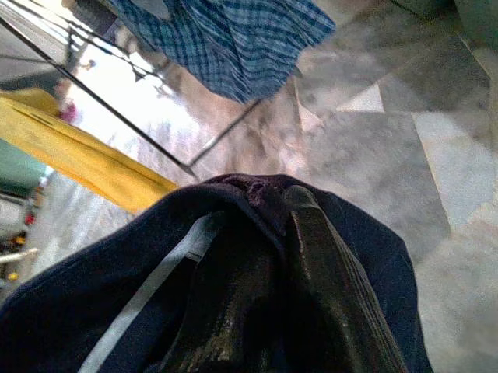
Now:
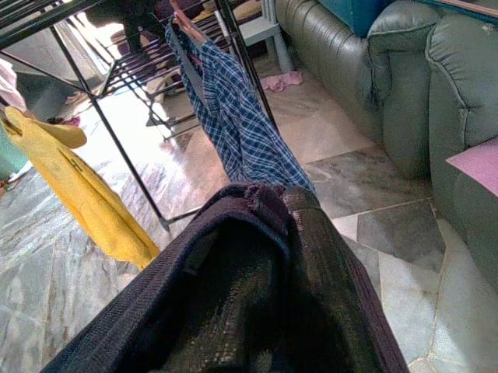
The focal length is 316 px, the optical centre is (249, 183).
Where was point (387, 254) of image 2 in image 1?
[421, 112]
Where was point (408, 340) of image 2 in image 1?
[468, 191]
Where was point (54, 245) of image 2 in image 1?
[100, 224]
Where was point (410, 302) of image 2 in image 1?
[460, 152]
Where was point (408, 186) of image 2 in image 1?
[428, 27]
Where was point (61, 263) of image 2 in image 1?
hidden
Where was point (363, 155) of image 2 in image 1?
[367, 16]
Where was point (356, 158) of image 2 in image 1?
[360, 23]
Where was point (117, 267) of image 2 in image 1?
hidden
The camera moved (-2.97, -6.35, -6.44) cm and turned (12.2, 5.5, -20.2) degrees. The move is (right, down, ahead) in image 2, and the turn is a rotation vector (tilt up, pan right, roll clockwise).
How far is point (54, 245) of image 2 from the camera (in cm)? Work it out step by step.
Match in image 1: (100, 224)
Lens distortion: small
Corrected for the turn = (100, 224) rotated by (-12.2, -5.5, 20.2) degrees = (38, 232)
Disparity in x = 38 - 54 = -16 px
Pixels from centre = 38 - 249 = -211 px
Depth = (focal length * move right - pixels from centre * move ahead) / disparity = (316 * (-2.97) - (-211) * (-6.44)) / (-16) = (-938.52 - 1358.84) / (-16) = -2297.36 / (-16) = 143.6 cm
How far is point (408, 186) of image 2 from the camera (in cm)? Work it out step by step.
Match in image 1: (428, 27)
Lens distortion: small
Corrected for the turn = (428, 27) rotated by (-12.2, -5.5, 20.2) degrees = (409, 165)
Disparity in y = 165 - 186 = -21 px
Pixels from centre = 165 - 183 = -18 px
Depth = (focal length * move down - pixels from centre * move ahead) / disparity = (316 * (-6.35) - (-18) * (-6.44)) / (-21) = (-2006.6 - 115.92) / (-21) = -2122.52 / (-21) = 101.1 cm
